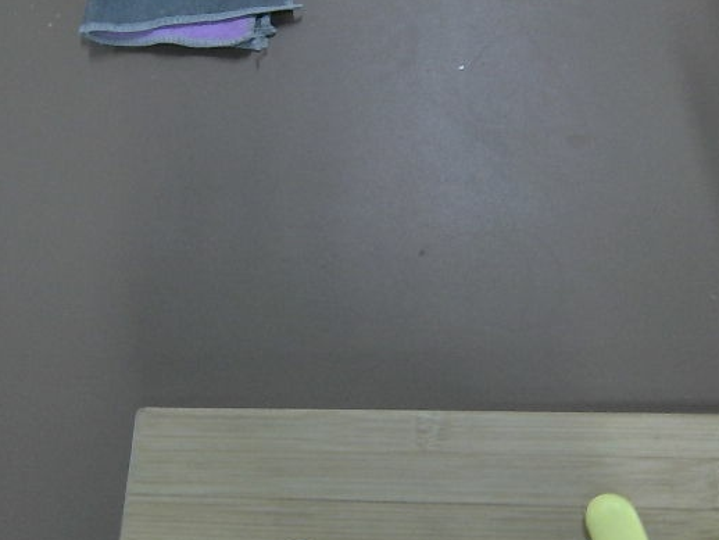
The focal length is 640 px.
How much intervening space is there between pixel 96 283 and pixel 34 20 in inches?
7.64

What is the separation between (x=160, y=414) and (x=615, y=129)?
29.3 cm

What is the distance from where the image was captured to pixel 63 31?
412 millimetres

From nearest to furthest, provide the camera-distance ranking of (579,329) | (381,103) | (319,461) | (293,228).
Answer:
(319,461), (579,329), (293,228), (381,103)

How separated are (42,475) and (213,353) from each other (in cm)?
10.3

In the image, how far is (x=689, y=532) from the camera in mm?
283

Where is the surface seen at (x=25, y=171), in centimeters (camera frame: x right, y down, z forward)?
(-19.9, -5.9, 38.0)

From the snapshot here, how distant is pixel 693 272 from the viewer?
13.38 inches

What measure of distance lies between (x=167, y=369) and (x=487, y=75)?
0.822 feet

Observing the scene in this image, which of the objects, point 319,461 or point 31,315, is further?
point 31,315

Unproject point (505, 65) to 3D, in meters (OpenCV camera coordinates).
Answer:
(0.088, -0.123, 0.388)

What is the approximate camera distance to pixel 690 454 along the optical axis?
0.964ft

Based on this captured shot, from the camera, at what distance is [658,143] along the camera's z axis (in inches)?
14.38

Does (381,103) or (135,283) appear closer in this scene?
(135,283)

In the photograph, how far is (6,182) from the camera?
37.8 cm

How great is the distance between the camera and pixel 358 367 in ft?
1.09

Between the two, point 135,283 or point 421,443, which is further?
point 135,283

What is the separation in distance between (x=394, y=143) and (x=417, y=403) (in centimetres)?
15.0

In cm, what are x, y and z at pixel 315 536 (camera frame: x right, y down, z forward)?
(-2.0, 12.1, 29.1)

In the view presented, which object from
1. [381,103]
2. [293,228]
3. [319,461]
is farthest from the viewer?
[381,103]

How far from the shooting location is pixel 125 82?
0.40 metres

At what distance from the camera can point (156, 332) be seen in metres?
0.34

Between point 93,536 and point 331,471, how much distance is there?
122 millimetres
